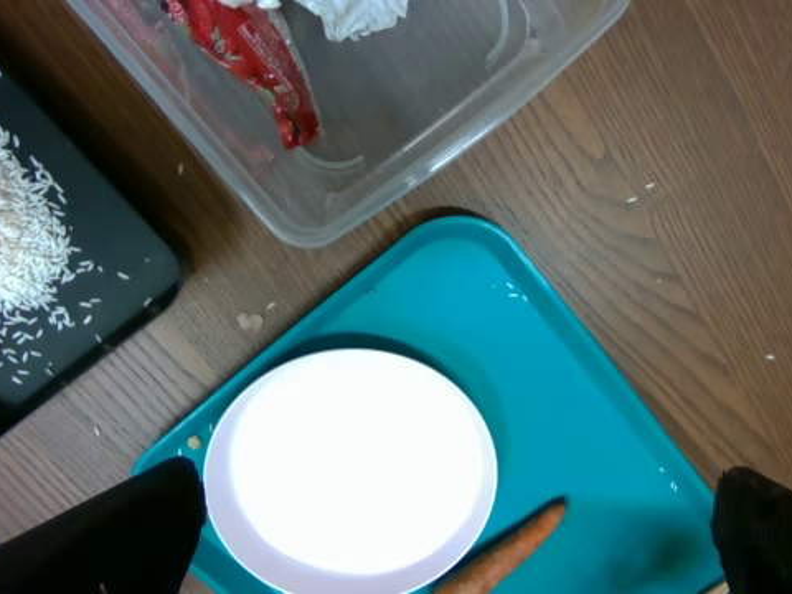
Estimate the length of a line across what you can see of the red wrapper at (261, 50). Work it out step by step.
Real size ≈ 3.6 cm
Opposite edges: (234, 75), (286, 28)
Size in pixels = √((286 − 234)² + (75 − 28)²) = 70 px
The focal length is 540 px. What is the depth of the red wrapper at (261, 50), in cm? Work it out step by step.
Distance = focal length × real size / size in pixels = 540 × 3.6 / 70 = 27.8 cm
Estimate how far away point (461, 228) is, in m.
0.330
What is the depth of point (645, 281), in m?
0.364
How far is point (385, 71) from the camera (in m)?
0.306
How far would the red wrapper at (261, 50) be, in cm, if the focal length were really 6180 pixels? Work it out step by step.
Distance = focal length × real size / size in pixels = 6180 × 3.6 / 70 = 317.8 cm
